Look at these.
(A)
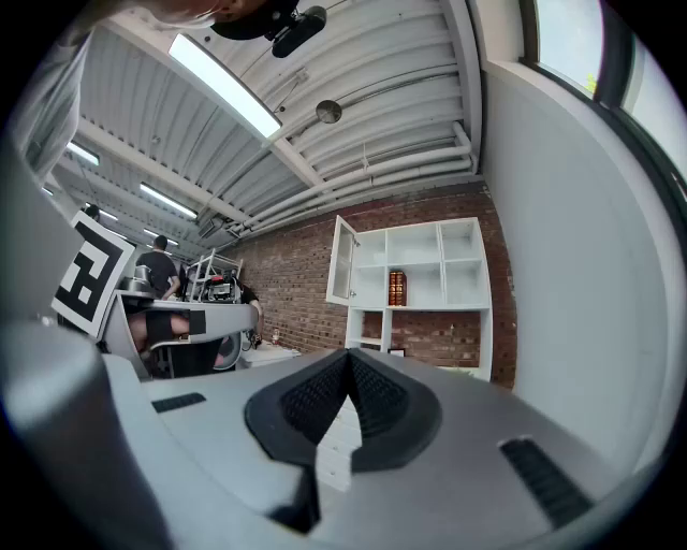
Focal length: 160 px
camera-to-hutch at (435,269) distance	3.8 feet.
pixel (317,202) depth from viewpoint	6.5 feet.
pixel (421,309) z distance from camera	3.5 feet.
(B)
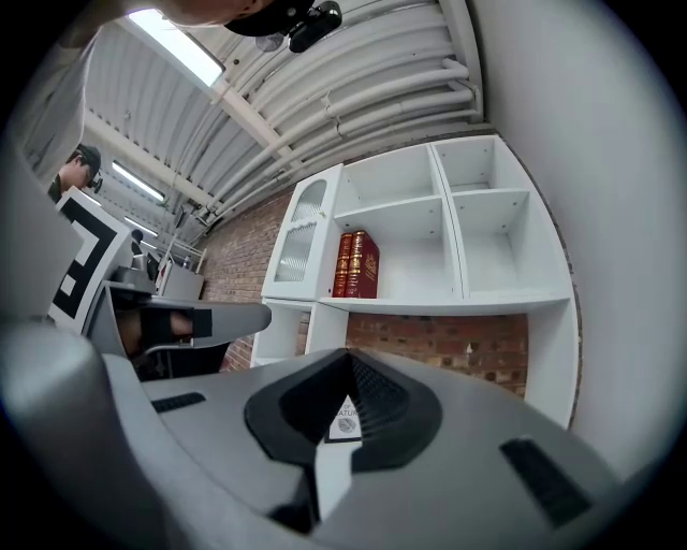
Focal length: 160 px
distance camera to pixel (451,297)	1.4 feet.
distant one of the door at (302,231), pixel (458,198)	The door at (302,231).
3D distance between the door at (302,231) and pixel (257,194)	5.5 feet.
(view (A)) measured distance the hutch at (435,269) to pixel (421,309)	1.1 feet.
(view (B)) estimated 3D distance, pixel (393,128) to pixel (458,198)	3.3 feet.
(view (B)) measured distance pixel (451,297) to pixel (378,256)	1.2 feet.
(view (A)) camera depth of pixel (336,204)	6.6 feet.
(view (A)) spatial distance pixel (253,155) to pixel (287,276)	5.7 feet.
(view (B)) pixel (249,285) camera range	4.3 feet.
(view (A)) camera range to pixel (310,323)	5.9 feet.
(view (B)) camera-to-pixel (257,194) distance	5.9 feet.
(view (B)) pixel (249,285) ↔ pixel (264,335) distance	2.9 feet.
